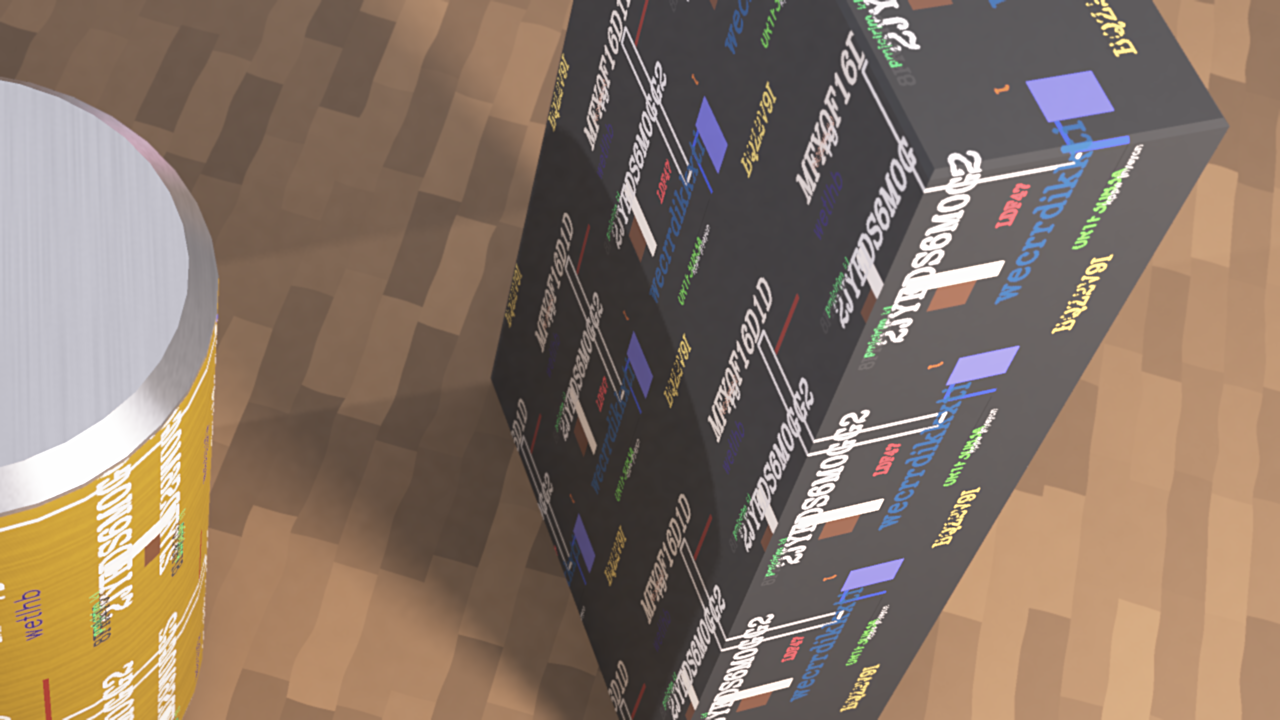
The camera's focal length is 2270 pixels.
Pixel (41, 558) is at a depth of 30 cm.
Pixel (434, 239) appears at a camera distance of 45 cm.
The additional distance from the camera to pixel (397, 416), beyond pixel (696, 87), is 12 cm.
